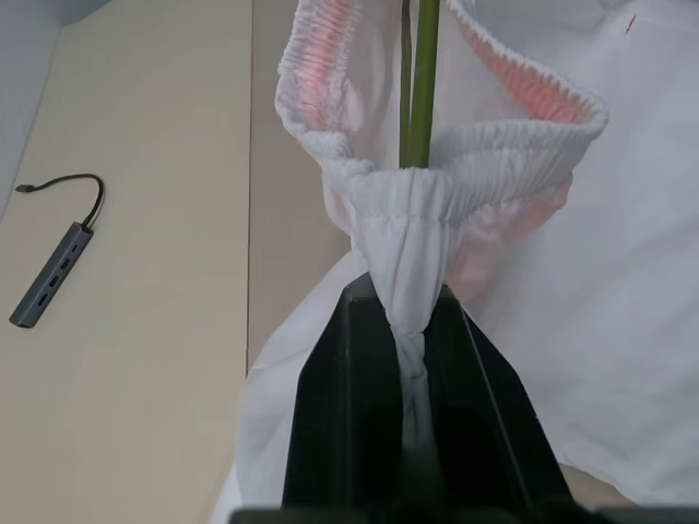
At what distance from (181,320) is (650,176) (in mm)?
322

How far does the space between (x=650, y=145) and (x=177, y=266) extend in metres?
0.340

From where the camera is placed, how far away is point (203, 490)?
0.266 m

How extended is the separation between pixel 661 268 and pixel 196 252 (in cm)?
31.7

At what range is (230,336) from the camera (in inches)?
12.06

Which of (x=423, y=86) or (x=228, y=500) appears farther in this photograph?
(x=228, y=500)

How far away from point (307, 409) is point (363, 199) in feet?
0.107

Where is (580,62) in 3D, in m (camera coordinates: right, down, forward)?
(0.141, -0.122, 0.254)

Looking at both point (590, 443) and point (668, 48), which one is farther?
point (668, 48)

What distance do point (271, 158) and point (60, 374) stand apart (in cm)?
26.5

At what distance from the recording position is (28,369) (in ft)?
1.301

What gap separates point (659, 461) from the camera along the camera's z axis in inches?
7.01

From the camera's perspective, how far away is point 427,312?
2.64 inches

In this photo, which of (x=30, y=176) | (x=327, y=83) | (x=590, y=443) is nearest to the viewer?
(x=327, y=83)

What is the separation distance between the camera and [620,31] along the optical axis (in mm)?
260

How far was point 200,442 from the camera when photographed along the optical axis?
0.281m

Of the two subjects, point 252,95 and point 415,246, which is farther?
point 252,95

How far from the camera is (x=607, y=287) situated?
20.9 centimetres

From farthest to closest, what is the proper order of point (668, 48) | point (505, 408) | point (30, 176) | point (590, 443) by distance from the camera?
point (30, 176)
point (668, 48)
point (590, 443)
point (505, 408)

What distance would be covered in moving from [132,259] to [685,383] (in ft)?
1.332

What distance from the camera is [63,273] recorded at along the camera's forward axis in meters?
0.424

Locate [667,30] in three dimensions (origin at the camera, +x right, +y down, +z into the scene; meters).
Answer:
(0.189, -0.139, 0.248)

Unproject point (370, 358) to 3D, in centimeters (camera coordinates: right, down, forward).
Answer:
(0.3, 1.3, 6.2)
